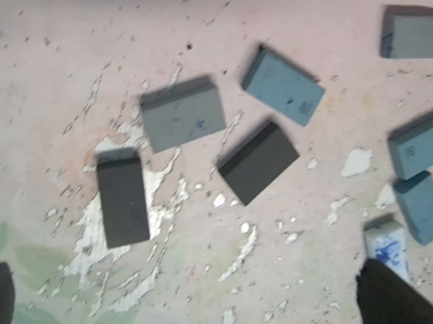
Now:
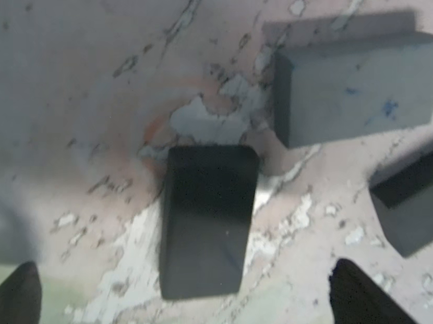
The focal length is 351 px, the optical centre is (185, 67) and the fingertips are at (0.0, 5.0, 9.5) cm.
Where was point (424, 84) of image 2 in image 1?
[214, 108]
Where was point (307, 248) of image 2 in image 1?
[192, 211]
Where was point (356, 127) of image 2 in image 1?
[185, 137]
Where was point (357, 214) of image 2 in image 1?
[216, 186]
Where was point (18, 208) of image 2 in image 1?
[26, 209]
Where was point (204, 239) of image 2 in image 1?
[120, 209]
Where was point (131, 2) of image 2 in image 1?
[65, 99]
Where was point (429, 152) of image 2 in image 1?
[245, 144]
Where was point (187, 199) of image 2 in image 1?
[105, 188]
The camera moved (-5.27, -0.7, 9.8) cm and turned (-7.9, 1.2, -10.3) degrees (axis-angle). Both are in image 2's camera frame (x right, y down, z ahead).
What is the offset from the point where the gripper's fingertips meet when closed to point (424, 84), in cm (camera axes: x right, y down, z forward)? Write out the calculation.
Match in image 1: (214, 108)
Lens distortion: small
With the camera's turn undone = (214, 108) rotated by (7.9, -1.2, 10.3) degrees = (203, 63)
Disparity in x = 203 - 424 = -221 px
Pixels from centre = 203 - 185 = 18 px
Depth = (focal length * move right - pixels from centre * move ahead) / disparity = (351 * (-5.27) - 18 * 9.8) / (-221) = (-1849.77 - 176.4) / (-221) = -2026.17 / (-221) = 9.2 cm
Right of the camera = (x - centre x) * depth / focal length = (424 - 185) * 9.2 / 351 = 6.3 cm
Down from the camera = (y - centre y) * depth / focal length = (84 - 67) * 9.2 / 351 = 0.4 cm
Offset = (right, down, depth) - fingertips = (6.3, 0.4, 9.2) - (0.0, 5.0, 9.5) = (6.3, -4.6, -0.3) cm
Would closing now pinch that exact spot? no
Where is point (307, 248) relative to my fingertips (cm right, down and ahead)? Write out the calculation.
Match in image 1: (192, 211)
Lens distortion: small
With the camera's turn undone = (192, 211) rotated by (7.9, -1.2, 10.3) degrees = (164, 156)
Disparity in x = 164 - 307 = -143 px
Pixels from centre = 164 - 185 = -21 px
Depth = (focal length * move right - pixels from centre * move ahead) / disparity = (351 * (-5.27) - (-21) * 9.8) / (-143) = (-1849.77 - (-205.8)) / (-143) = -1643.97 / (-143) = 11.5 cm
Right of the camera: about 4.0 cm
Down from the camera: about 5.5 cm
Offset = (right, down, depth) - fingertips = (4.0, 5.5, 11.5) - (0.0, 5.0, 9.5) = (4.0, 0.5, 2.0) cm
Would closing now pinch that exact spot? no
